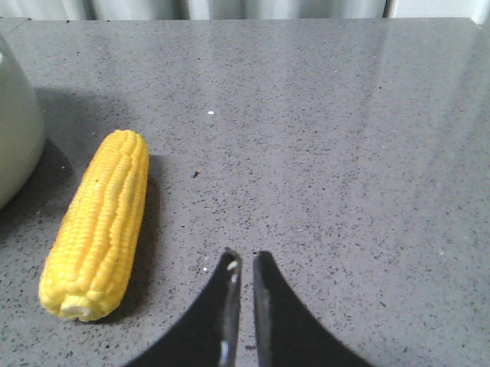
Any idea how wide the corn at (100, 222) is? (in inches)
1.9 in
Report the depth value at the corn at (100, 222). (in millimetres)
236 mm
